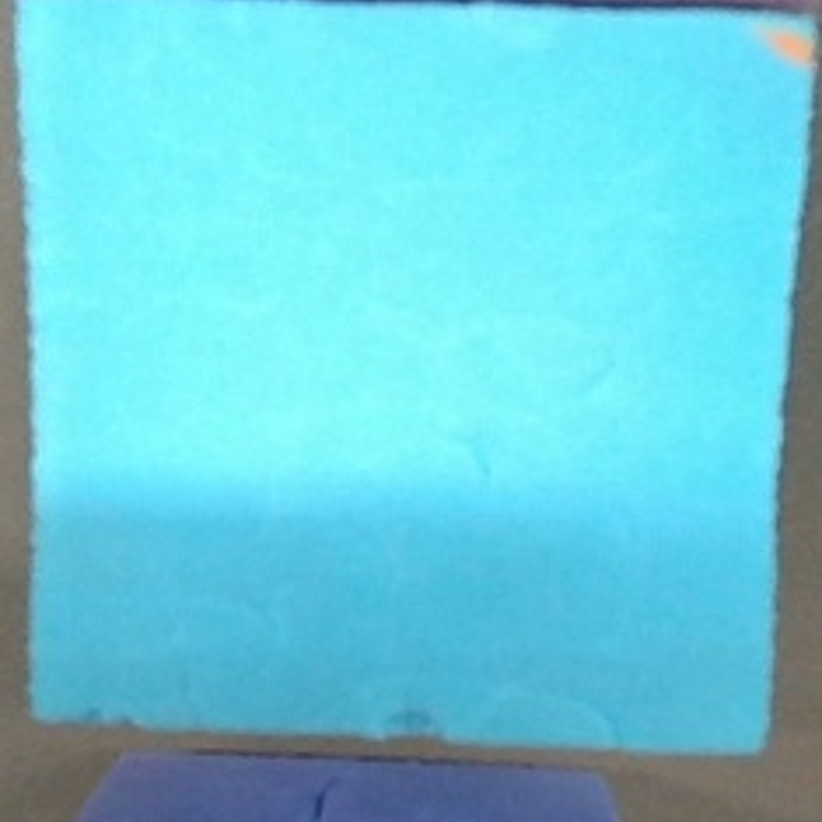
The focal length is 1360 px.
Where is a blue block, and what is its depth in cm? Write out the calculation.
Pixel: (414, 288)
Opposite edges: (38, 357), (782, 384)
Span in pixels = sqrt((782 - 38)^2 + (384 - 357)^2) = 744 px
Actual span: about 5.8 cm
Distance from the camera = focal length * actual span / span in pixels = 1360 * 5.8 / 744 = 10.6 cm
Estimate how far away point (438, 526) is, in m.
0.11
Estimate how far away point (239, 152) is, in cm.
10.4
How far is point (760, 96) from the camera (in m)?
0.10
